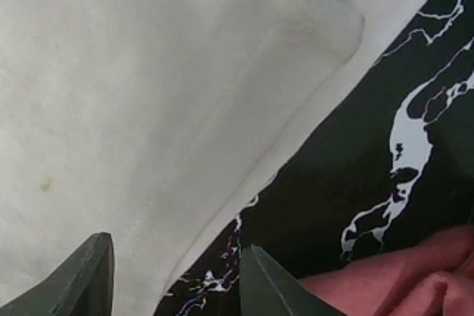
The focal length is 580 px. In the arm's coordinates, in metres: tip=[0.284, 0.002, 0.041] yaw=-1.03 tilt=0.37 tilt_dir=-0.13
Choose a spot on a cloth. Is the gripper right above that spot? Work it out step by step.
Cloth: pixel (458, 297)
Spot straight below the gripper: (149, 192)
Gap right in the picture ≈ 0.092 m
Gap up in the picture ≈ -0.033 m
Picture right, in the arm's axes = (cos(yaw), sin(yaw)) = (cos(-1.03), sin(-1.03)) = (0.515, -0.857)
Picture up, in the arm's axes = (-sin(yaw), cos(yaw)) = (0.857, 0.515)
Move = gap right * picture right + gap up * picture up = 0.092 * (0.515, -0.857) + (-0.033) * (0.857, 0.515) = (0.019, -0.096) m
Target = tip + move = (0.284, 0.002) + (0.019, -0.096) = (0.303, -0.094) m
Distance to move = sqrt(0.019^2 + (-0.096)^2) = 0.098 m
Lined up (within 0.02 m)? 0.098 >= 0.02, so no
